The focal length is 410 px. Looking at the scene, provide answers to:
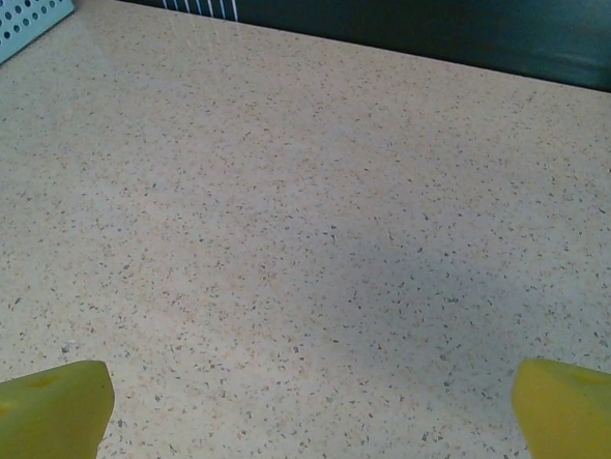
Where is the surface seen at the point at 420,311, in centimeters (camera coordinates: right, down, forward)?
(8.4, 5.9, 29.3)

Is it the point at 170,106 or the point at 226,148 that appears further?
the point at 170,106

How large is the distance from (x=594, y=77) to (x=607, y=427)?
1.504ft

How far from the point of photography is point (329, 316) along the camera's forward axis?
29.5 cm

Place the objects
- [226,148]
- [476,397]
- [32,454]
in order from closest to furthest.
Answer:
[32,454] → [476,397] → [226,148]

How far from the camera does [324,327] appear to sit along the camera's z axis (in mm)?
290

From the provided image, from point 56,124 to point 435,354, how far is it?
0.429m

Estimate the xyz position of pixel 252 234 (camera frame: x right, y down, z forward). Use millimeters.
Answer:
(-44, 4, 337)

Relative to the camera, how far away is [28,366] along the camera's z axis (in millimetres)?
283

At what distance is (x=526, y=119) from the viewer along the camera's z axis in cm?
39.5

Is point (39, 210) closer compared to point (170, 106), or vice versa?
point (39, 210)

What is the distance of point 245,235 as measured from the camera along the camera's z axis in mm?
336

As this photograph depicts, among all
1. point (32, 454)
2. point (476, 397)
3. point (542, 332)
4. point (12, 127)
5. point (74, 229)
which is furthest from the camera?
point (12, 127)

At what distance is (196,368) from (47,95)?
1.212 ft

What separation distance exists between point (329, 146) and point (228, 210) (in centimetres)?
11.6

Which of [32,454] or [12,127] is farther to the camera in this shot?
[12,127]

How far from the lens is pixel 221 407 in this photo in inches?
10.37

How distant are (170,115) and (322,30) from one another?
0.212 m

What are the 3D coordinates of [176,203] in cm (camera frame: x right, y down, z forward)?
(-11.4, -2.3, 35.8)

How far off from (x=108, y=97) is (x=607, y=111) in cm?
51.8

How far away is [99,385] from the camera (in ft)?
0.294

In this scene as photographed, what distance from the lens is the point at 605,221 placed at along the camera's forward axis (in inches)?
12.89

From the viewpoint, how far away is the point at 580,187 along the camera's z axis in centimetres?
34.8
